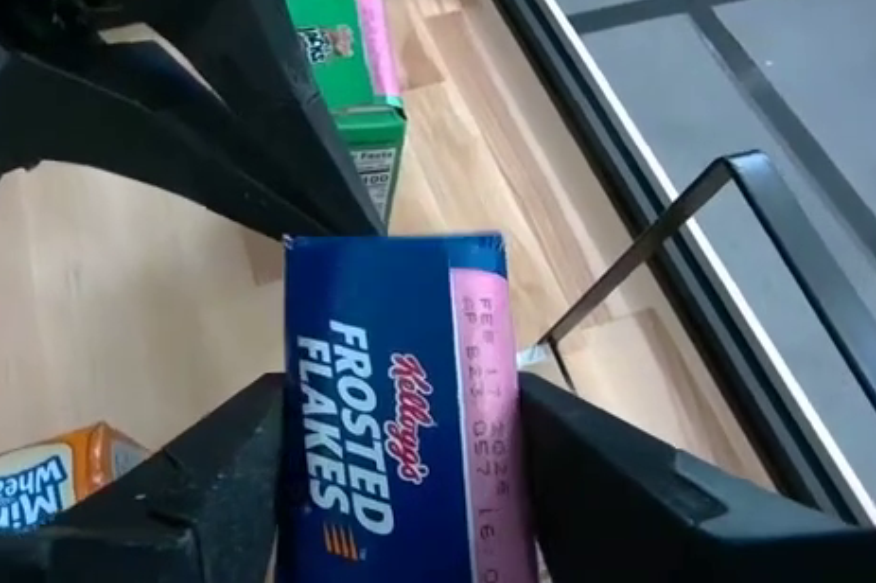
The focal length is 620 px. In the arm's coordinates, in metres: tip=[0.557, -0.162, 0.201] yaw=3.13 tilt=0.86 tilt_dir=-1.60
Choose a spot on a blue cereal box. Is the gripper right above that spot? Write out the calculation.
Blue cereal box: pixel (403, 445)
Where the gripper would land: (413, 406)
Gap right in the picture ≈ -0.003 m
Gap up in the picture ≈ -0.011 m
Picture right, in the arm's axes = (cos(yaw), sin(yaw)) = (cos(3.13), sin(3.13)) = (-1.000, 0.012)
Picture up, in the arm's axes = (-sin(yaw), cos(yaw)) = (-0.012, -1.000)
Move = gap right * picture right + gap up * picture up = -0.003 * (-1.000, 0.012) + (-0.011) * (-0.012, -1.000) = (0.003, 0.011) m
New position = tip + move = (0.557, -0.162) + (0.003, 0.011) = (0.560, -0.151) m
Length of the move = sqrt(0.003^2 + 0.011^2) = 0.011 m
Lined up (within 0.02 m)? 0.011 < 0.02, so yes
